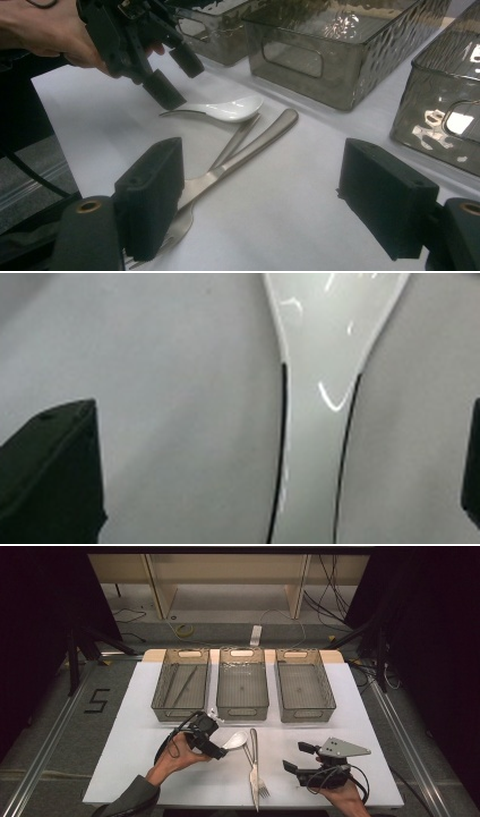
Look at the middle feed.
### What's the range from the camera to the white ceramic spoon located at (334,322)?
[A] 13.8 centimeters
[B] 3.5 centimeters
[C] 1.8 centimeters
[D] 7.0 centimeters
[A] 13.8 centimeters

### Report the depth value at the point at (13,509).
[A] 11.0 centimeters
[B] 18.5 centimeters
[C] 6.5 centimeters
[C] 6.5 centimeters

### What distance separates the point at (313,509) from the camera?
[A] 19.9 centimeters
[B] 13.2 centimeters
[B] 13.2 centimeters

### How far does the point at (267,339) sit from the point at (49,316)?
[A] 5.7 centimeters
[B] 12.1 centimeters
[A] 5.7 centimeters

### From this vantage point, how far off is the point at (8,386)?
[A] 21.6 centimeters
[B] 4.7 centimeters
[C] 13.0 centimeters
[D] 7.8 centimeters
[C] 13.0 centimeters

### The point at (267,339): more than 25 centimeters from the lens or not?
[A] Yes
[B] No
[B] No

